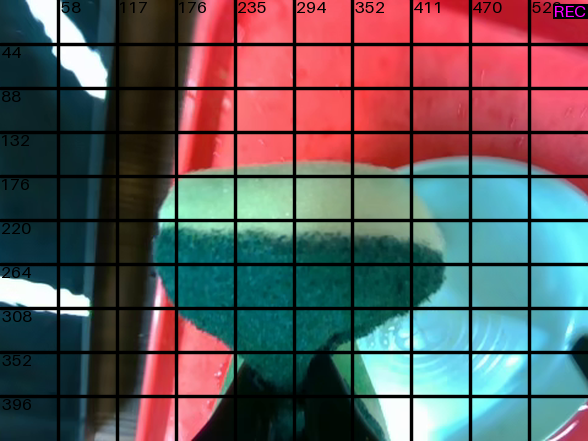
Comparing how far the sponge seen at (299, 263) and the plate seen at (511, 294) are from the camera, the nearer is the sponge.
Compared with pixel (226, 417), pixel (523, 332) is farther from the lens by 5.7 inches.
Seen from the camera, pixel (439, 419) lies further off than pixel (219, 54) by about 2.5 inches.
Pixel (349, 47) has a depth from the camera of 6.3 inches.
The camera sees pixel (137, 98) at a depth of 6.3 inches.
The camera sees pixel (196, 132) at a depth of 6.3 inches.
